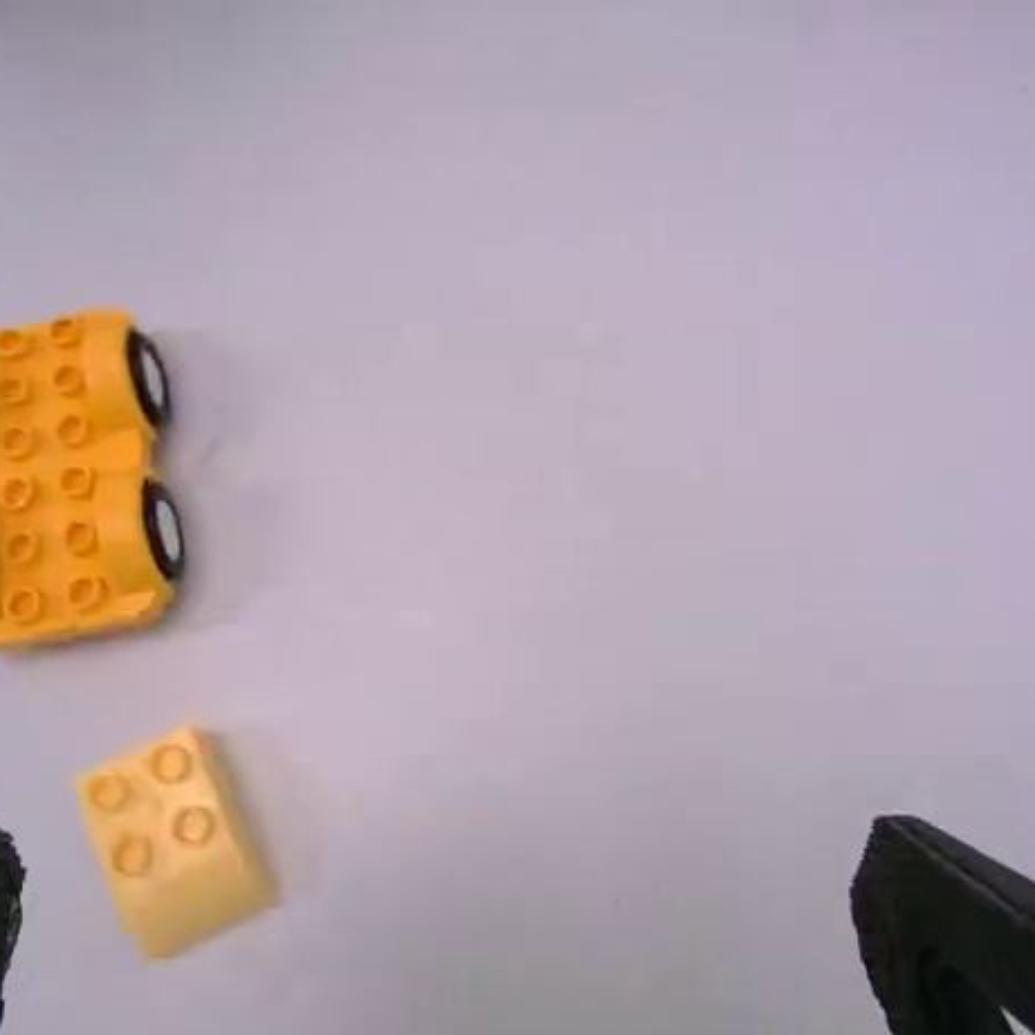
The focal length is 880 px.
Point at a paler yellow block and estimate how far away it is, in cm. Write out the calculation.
Position in the image: (178, 858)
Edge pixels: (136, 751), (209, 932)
Size in pixels = √((209 − 136)² + (932 − 751)²) = 195 px
Real size ≈ 4.7 cm
Depth = focal length × real size / size in pixels = 880 × 4.7 / 195 = 21.2 cm
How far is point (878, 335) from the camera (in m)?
0.265
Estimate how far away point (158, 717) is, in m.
0.240
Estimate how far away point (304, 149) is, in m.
0.296
